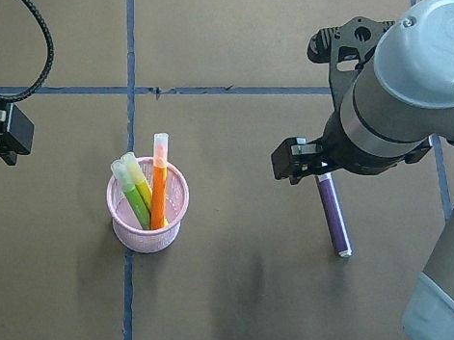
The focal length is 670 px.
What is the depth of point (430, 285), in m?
0.483
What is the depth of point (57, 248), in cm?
82.0
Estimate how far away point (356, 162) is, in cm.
61.1
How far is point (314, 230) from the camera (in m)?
0.832
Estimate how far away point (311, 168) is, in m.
0.691
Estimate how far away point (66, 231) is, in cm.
82.7
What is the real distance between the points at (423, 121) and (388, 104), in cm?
2.7
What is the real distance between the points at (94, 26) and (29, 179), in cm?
23.8
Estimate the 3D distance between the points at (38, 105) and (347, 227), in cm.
42.5
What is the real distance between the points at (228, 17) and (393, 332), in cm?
46.3
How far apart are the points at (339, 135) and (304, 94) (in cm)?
30.4
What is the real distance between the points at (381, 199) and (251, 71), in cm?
23.7
